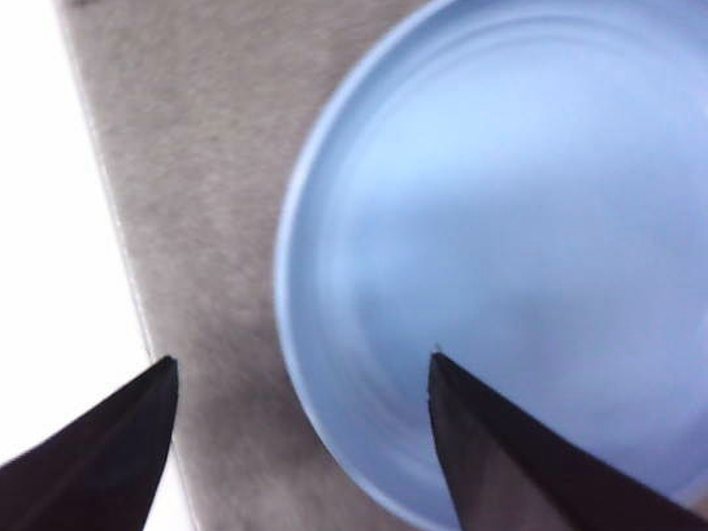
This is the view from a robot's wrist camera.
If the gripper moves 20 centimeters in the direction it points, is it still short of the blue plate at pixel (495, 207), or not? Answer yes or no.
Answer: no
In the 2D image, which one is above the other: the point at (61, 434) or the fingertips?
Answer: the fingertips
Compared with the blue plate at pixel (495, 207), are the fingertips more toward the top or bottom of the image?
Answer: bottom
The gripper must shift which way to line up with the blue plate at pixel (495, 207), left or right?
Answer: right
